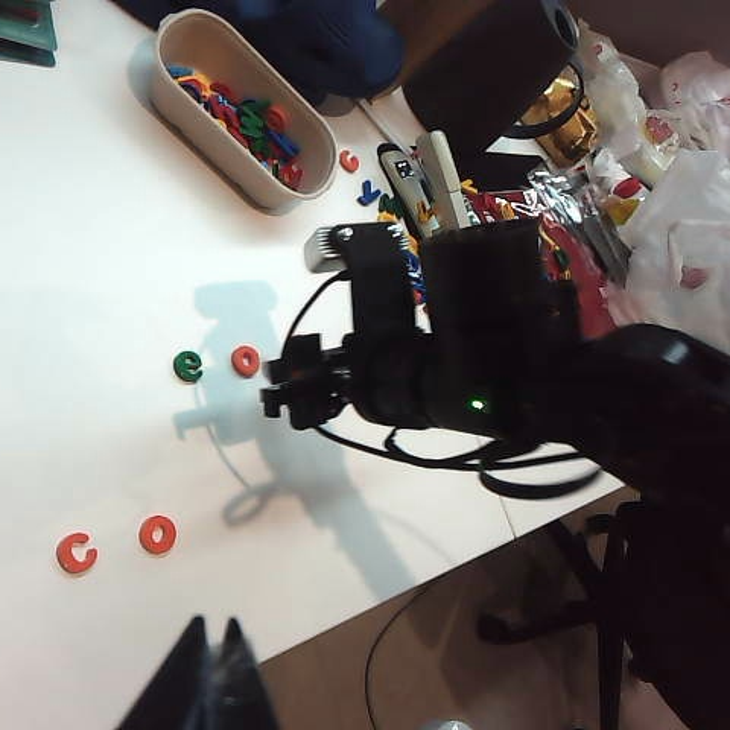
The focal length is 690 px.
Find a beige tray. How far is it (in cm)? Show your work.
Pixel: (195, 38)
Opposite edges: (158, 32), (320, 194)
Span in the image = sqrt((320 - 158)**2 + (194 - 32)**2) = 229 px
Physical span ~ 18.9 cm
Depth = focal length * physical span / span in the image = 690 * 18.9 / 229 = 56.9 cm
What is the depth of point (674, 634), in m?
1.19
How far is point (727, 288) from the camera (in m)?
0.98
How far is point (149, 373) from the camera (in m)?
0.51
